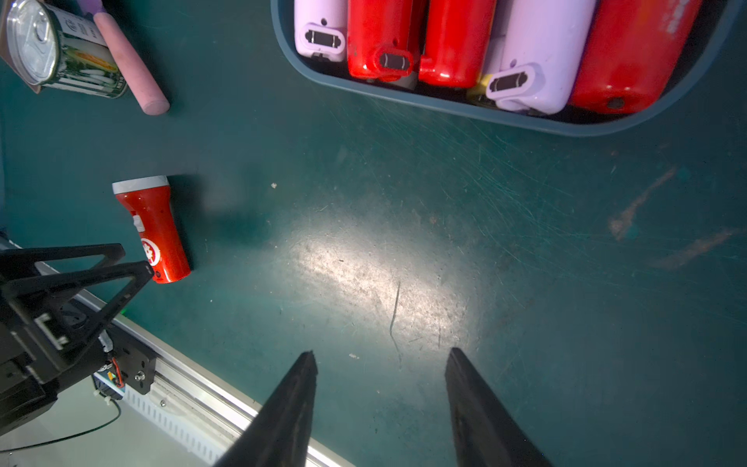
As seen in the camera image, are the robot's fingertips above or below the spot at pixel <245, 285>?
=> Below.
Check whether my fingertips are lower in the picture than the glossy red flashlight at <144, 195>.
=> Yes.
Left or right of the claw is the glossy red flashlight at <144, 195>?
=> Left.
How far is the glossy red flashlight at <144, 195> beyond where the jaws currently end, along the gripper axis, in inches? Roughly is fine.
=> 8 in.
